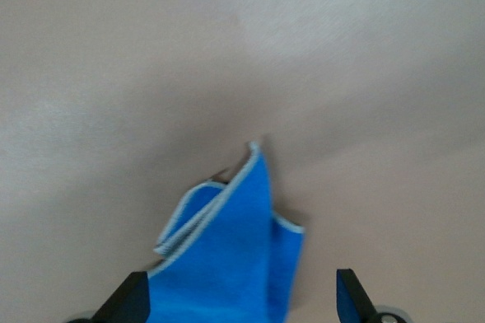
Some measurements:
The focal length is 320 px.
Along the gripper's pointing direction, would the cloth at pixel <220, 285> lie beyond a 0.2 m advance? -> No.
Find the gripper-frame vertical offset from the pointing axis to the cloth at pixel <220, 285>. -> 0.056 m down.
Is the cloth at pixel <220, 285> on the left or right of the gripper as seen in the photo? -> left
